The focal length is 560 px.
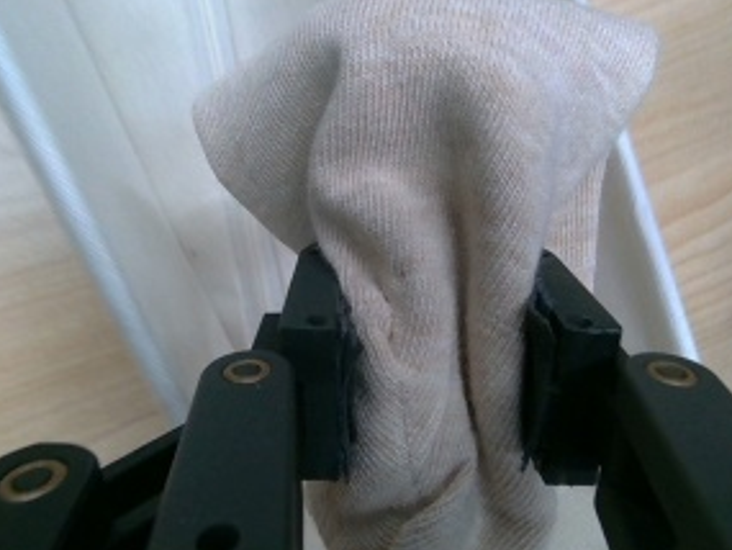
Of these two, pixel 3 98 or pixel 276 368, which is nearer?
pixel 276 368

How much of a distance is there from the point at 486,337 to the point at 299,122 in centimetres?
4.8

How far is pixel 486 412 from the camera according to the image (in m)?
0.093

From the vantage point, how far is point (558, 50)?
8.9cm

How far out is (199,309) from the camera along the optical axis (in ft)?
0.625

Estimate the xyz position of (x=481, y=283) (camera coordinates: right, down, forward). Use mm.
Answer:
(19, 1, 90)

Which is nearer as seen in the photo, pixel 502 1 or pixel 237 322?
pixel 502 1

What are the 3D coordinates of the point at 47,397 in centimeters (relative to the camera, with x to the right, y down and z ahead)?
(-10.5, 4.0, 18.1)

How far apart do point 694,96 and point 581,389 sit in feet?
0.764

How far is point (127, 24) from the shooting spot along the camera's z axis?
0.580 ft

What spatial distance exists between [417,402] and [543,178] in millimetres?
41

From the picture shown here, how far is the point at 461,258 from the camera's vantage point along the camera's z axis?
9.2 centimetres

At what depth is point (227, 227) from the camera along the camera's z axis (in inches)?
7.47

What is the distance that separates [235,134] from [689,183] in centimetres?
23.6

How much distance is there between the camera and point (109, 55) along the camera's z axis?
0.576ft

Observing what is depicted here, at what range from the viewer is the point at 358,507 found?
93 millimetres

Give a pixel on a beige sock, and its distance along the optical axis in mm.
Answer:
[440,227], 91 mm

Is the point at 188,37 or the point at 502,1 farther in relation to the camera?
the point at 188,37
